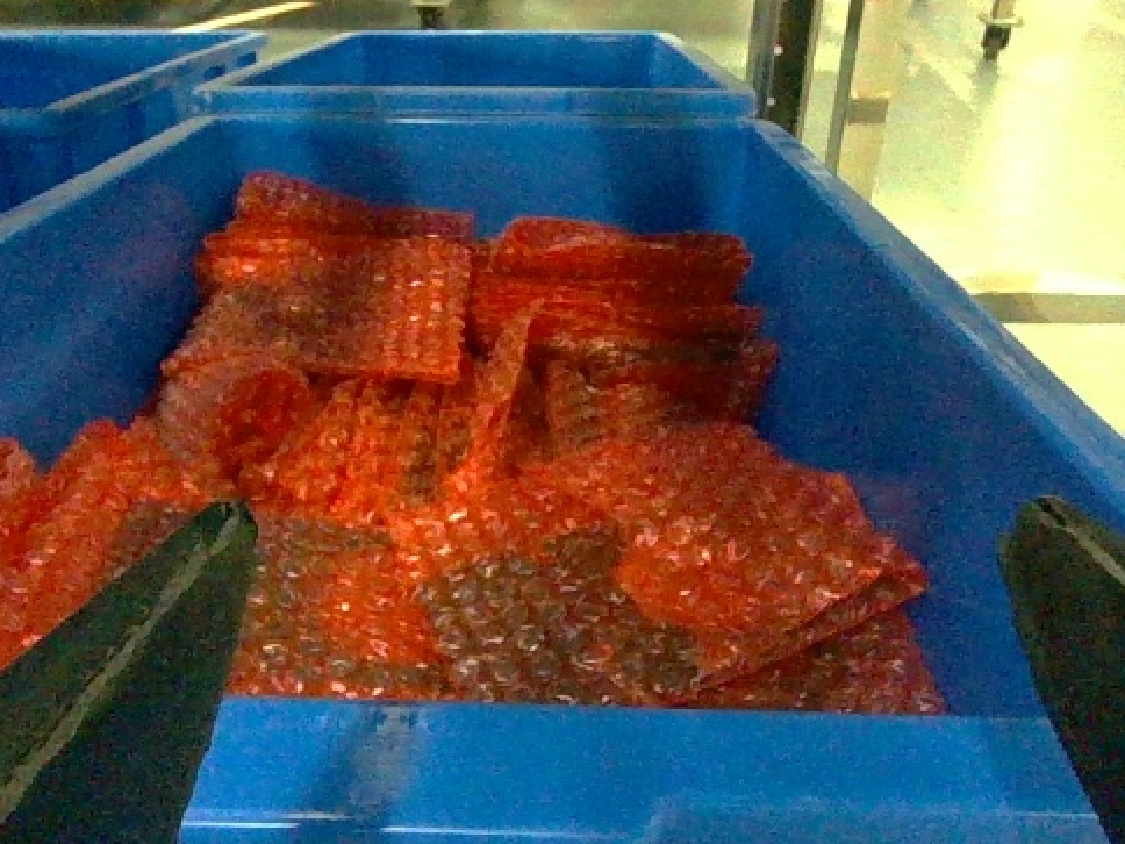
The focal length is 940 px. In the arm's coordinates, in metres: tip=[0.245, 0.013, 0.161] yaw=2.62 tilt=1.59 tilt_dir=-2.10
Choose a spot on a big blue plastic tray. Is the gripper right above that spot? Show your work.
Big blue plastic tray: at (737, 777)
Where the gripper would land: (602, 815)
Offset right in the picture ≈ 0.019 m
Offset up in the picture ≈ 0.005 m
Picture right, in the arm's axes = (cos(yaw), sin(yaw)) = (cos(2.62), sin(2.62)) = (-0.867, 0.498)
Picture up, in the arm's axes = (-sin(yaw), cos(yaw)) = (-0.498, -0.867)
Move = offset right × picture right + offset up × picture up = 0.019 × (-0.867, 0.498) + 0.005 × (-0.498, -0.867) = (-0.019, 0.005) m
Goal = tip + move = (0.245, 0.013) + (-0.019, 0.005) = (0.226, 0.018) m
Length of the move = √((-0.019)² + 0.005²) = 0.01965 m
Lined up (within 0.02 m)? 0.01965 < 0.02, so yes
